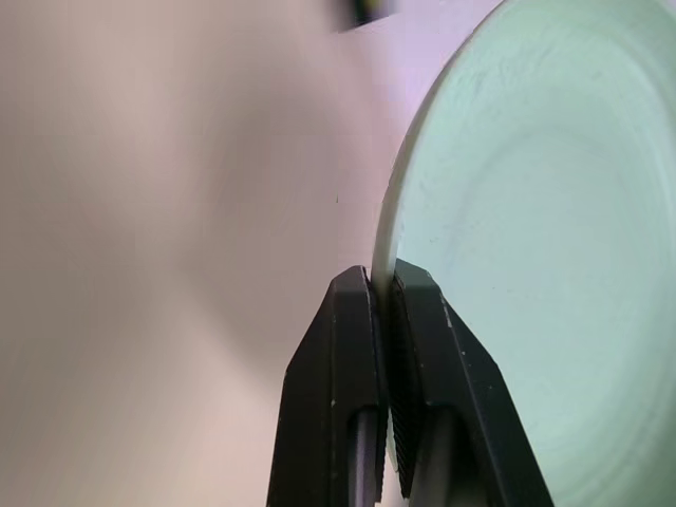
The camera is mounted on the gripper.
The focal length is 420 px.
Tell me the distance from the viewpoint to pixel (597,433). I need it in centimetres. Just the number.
15.5
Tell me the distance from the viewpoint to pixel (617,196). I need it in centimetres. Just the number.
16.2
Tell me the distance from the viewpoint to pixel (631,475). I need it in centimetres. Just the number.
15.7
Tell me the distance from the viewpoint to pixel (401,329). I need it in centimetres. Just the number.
7.4
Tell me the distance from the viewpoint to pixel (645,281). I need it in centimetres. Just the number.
16.7
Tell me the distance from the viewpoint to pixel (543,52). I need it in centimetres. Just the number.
13.1
